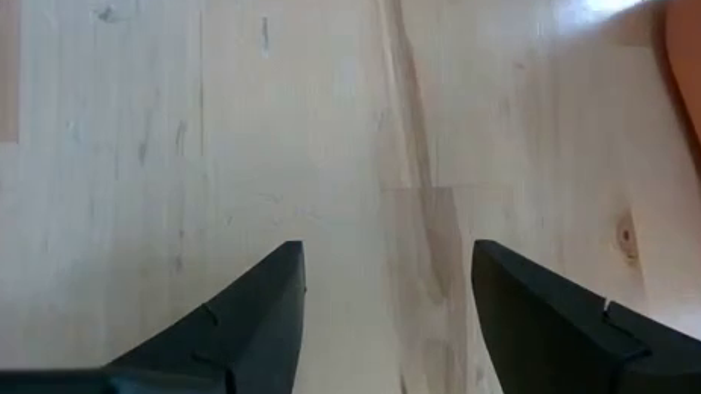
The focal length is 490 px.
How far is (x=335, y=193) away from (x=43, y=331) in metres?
0.073

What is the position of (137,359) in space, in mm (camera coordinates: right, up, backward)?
(-26, -20, -60)

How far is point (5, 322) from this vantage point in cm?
10.4

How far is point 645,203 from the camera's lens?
0.527ft

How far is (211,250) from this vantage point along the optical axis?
0.389 ft

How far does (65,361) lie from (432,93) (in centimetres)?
11.4

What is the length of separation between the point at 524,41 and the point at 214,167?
106 millimetres

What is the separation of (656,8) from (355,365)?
0.167m

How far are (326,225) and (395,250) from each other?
0.80 inches

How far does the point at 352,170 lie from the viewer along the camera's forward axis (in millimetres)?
132

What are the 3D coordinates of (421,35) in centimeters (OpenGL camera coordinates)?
(2.1, 4.8, -14.6)

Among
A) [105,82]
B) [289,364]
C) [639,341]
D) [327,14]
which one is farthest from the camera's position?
[327,14]

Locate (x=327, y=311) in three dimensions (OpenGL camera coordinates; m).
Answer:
(-0.006, -0.029, -0.124)

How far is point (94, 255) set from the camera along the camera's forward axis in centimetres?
11.1

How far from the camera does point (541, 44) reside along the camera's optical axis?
15.9 cm

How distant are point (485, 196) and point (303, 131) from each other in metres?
0.056

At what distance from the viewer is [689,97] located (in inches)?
6.48

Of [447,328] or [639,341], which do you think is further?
[447,328]

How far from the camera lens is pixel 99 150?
4.51 inches

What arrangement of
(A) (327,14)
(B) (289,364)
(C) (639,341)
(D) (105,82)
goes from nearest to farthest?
(C) (639,341)
(B) (289,364)
(D) (105,82)
(A) (327,14)

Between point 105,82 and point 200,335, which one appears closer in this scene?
point 200,335

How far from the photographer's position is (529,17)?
159 millimetres

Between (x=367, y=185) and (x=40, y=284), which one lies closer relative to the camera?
(x=40, y=284)
